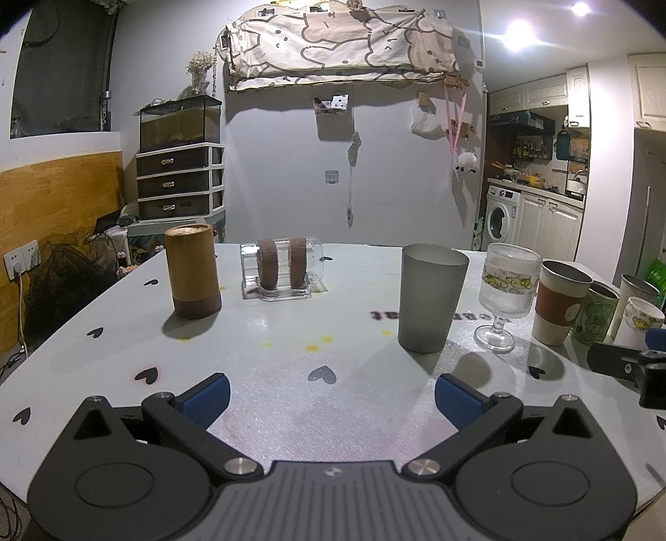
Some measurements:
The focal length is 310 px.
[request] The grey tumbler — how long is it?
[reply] 5.1 inches
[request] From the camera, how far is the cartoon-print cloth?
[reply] 37.3 inches
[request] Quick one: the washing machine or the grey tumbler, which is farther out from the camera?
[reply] the washing machine
